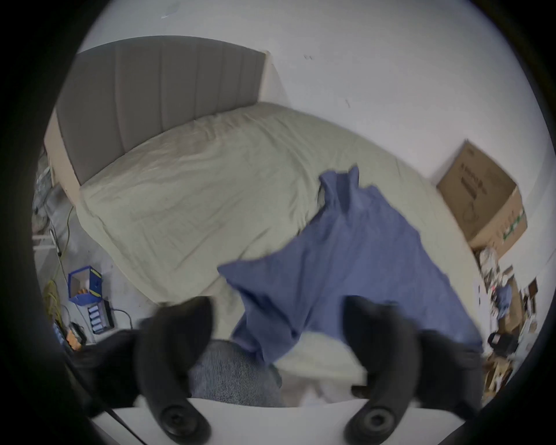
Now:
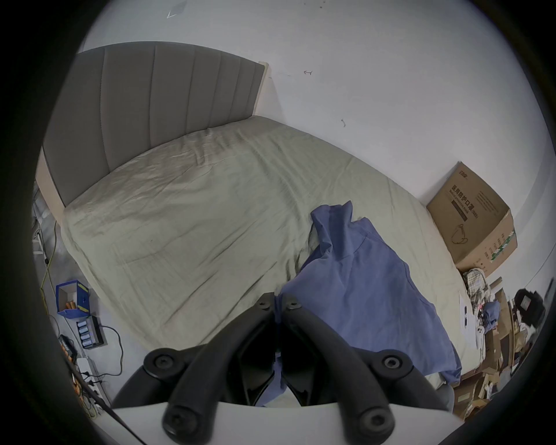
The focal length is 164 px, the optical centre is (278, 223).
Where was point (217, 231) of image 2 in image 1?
[229, 189]
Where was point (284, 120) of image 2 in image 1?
[289, 104]
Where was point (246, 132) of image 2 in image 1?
[253, 115]
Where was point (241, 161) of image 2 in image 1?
[250, 136]
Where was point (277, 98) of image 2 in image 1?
[281, 83]
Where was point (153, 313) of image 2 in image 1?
[163, 259]
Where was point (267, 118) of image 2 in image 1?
[272, 104]
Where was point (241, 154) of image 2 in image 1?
[250, 131]
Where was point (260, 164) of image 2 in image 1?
[268, 138]
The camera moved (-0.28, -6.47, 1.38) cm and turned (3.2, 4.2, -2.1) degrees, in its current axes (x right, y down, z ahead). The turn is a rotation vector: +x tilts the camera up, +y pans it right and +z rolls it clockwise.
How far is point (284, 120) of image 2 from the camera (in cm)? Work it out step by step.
In image 1: (289, 104)
Lens distortion: too large to triangulate
Depth by eye ≈ 97.7 cm
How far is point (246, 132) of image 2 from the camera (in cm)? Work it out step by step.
In image 1: (253, 115)
Lens distortion: too large to triangulate
Depth by eye ≈ 64.7 cm
